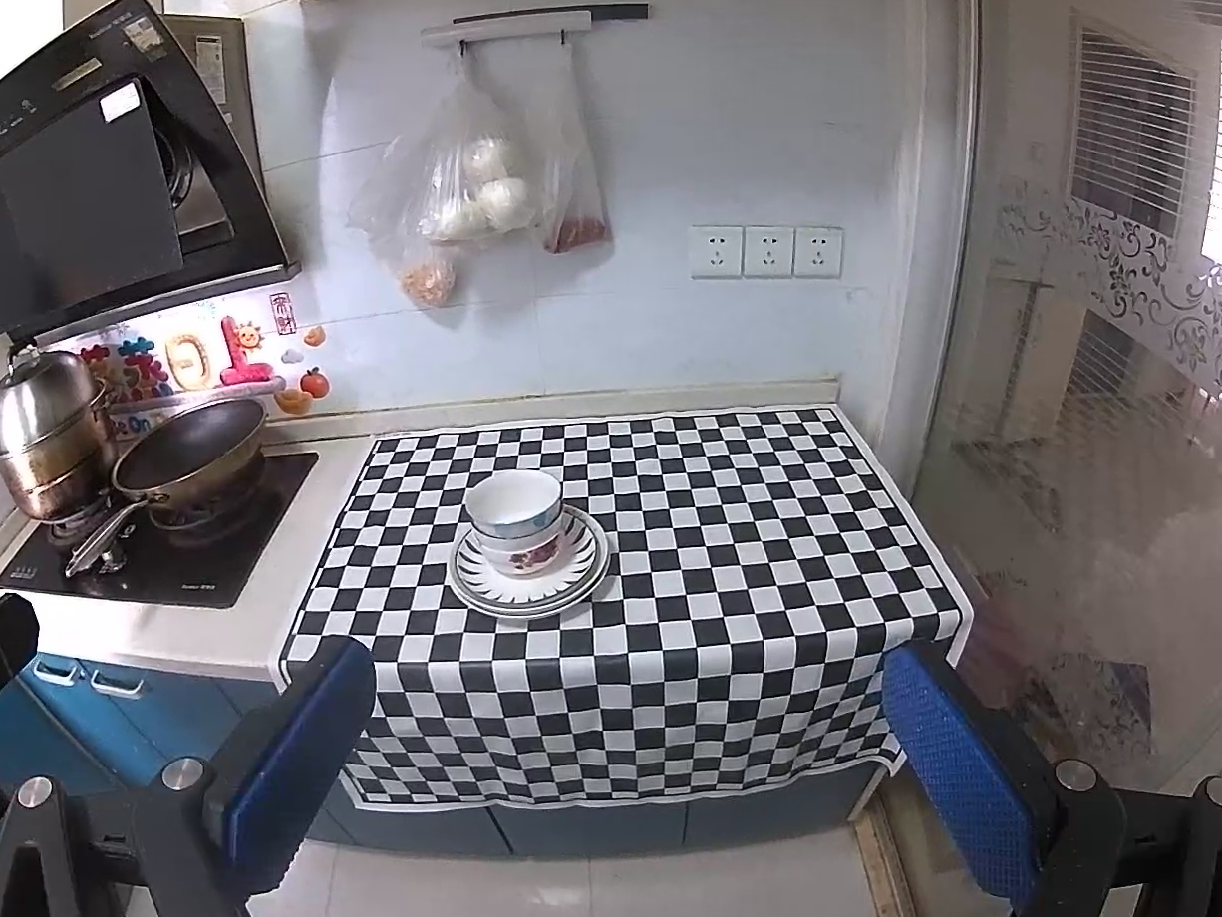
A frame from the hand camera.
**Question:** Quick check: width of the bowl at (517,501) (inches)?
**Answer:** Approximately 4.8 inches.

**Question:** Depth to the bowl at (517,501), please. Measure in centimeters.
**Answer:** Approximately 73.5 centimeters.

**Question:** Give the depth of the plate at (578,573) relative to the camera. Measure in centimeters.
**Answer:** Approximately 76.4 centimeters.

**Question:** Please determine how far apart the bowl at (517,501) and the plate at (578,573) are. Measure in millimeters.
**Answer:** Approximately 119 millimeters.

